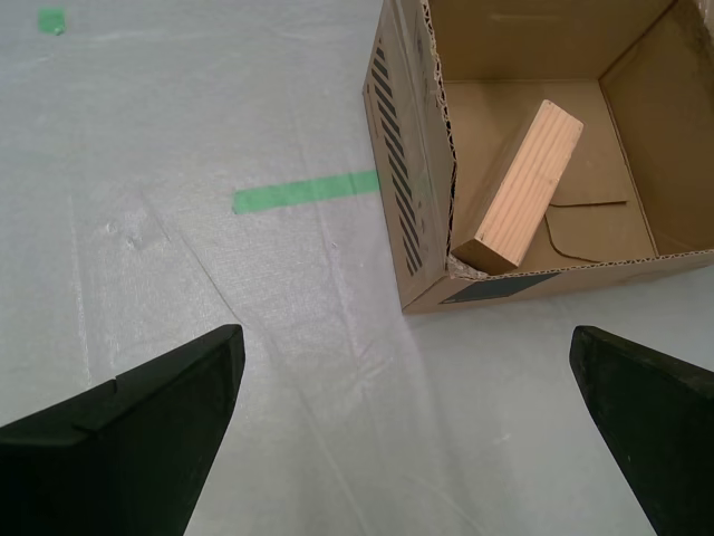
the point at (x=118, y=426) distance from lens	6.2 cm.
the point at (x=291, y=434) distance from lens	28.7 cm.
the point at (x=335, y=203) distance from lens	33.9 cm.
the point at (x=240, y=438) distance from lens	28.2 cm.
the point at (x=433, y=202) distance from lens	21.5 cm.
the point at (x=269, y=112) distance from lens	35.3 cm.
